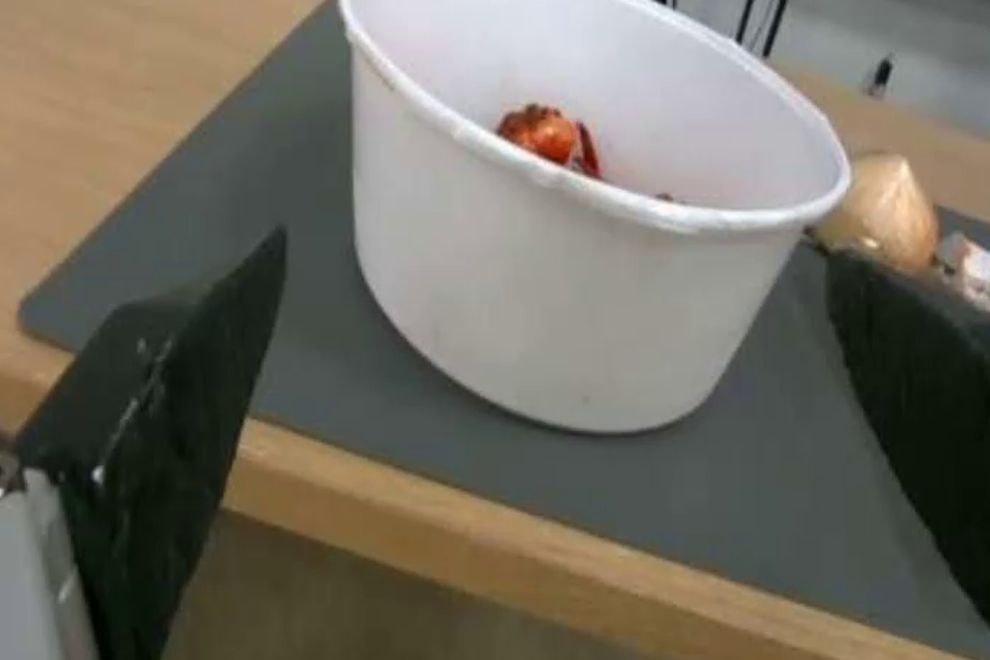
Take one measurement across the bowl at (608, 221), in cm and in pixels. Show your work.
True size ≈ 18.6 cm
Edge pixels: (347, 49), (756, 319)
Apparent size = √((756 - 347)² + (319 - 49)²) = 490 px
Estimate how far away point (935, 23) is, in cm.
280.7
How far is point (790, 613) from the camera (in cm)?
26.1
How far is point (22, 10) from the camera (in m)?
0.44
